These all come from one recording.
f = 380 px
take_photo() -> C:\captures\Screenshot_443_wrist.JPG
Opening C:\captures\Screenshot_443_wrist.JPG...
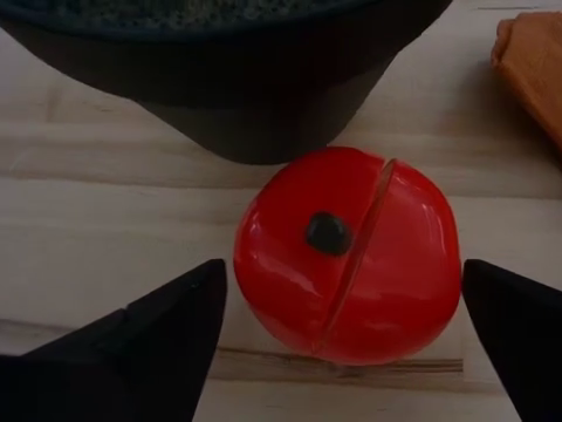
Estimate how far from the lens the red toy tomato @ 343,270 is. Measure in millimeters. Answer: The depth is 85 mm.
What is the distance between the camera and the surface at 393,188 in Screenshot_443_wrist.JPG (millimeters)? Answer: Roughly 89 mm from the viewpoint.
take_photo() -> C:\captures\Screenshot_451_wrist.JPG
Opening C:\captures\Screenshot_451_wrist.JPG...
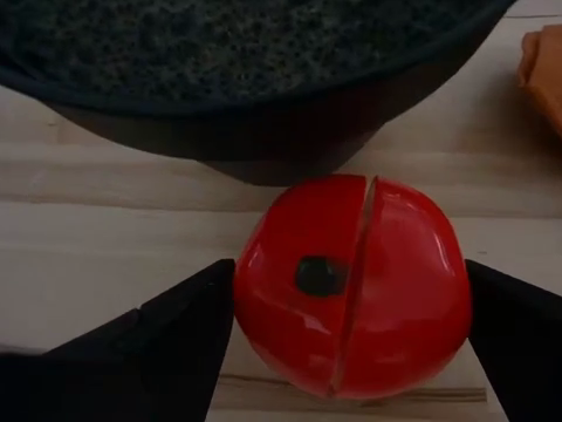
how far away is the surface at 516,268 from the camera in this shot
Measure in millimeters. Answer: It's 131 mm away.
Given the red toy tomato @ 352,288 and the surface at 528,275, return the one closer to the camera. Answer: That would be the red toy tomato @ 352,288.
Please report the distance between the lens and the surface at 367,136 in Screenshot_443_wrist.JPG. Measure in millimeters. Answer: I'd estimate 152 mm.
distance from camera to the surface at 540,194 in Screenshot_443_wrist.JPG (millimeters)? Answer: 140 mm from the camera.
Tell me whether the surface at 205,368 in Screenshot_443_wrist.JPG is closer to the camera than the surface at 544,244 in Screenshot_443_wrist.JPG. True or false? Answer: true
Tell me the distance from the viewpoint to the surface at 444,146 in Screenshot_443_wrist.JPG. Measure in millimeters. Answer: Roughly 148 mm.
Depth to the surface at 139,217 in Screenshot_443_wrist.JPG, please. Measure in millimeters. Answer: Looks like 150 mm.
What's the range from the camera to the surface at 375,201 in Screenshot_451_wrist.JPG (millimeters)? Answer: That's 91 mm.
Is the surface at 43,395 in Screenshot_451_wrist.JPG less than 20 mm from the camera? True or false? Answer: false
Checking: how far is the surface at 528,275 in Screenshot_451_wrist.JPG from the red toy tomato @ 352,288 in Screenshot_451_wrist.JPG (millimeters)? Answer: I get 86 mm.
